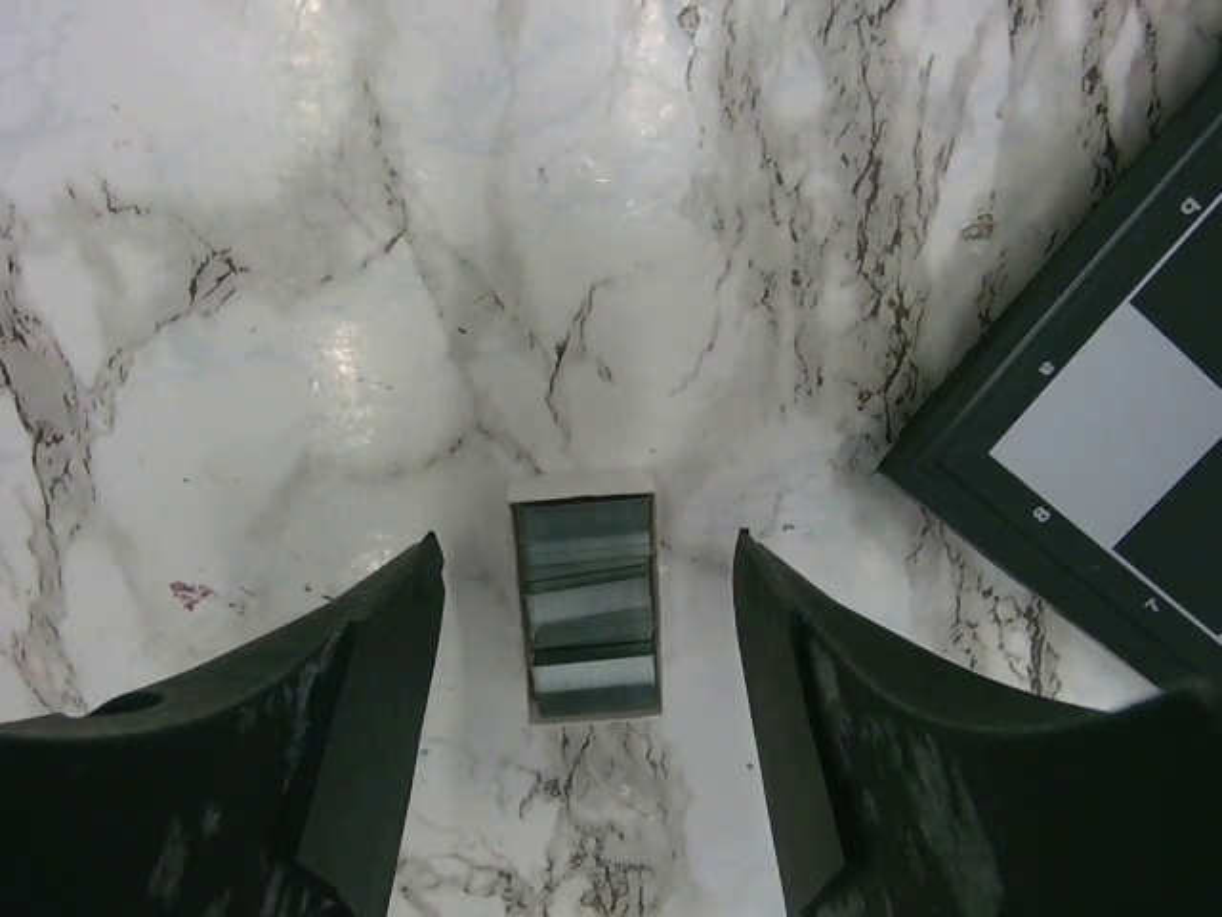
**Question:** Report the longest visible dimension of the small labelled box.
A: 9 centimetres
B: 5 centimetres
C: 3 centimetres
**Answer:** B

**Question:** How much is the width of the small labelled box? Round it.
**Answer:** 3 centimetres.

